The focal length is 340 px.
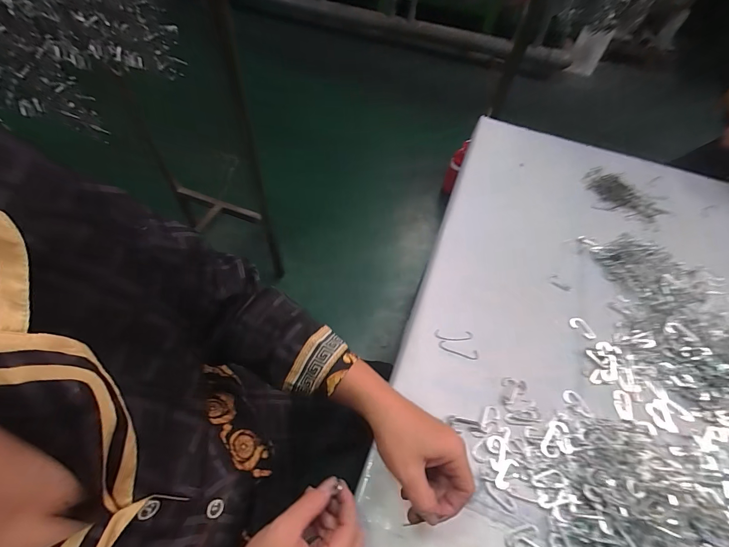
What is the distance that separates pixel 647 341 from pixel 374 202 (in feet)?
4.838

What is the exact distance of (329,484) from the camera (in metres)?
0.305

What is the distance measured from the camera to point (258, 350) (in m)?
0.330

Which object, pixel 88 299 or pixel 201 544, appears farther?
pixel 201 544

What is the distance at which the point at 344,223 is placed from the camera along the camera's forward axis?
5.758 ft

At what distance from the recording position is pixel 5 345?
16.1cm

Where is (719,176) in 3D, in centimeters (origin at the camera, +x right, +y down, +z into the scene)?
(81.4, -22.1, 77.5)

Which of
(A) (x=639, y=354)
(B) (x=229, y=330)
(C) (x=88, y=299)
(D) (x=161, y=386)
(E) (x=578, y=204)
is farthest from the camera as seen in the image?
(E) (x=578, y=204)

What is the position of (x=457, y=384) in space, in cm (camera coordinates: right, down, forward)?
(12.1, 14.3, 43.6)

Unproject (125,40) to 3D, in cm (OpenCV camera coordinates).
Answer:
(-47.0, -45.8, 66.3)

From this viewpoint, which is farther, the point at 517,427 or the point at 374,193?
the point at 374,193

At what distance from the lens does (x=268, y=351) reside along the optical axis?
0.329 metres

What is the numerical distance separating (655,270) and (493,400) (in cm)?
36.1

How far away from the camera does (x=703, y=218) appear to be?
676 millimetres

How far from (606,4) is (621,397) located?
62.13 inches

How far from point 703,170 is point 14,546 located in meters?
1.218

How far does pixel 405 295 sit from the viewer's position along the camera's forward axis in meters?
1.519

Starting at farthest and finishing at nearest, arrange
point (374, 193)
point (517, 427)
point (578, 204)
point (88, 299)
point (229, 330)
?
point (374, 193) > point (578, 204) > point (517, 427) > point (229, 330) > point (88, 299)

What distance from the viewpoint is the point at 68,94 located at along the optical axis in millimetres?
546

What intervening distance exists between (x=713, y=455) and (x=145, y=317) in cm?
63.5

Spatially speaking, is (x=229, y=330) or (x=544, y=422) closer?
(x=229, y=330)

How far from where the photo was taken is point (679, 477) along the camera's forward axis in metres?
0.391
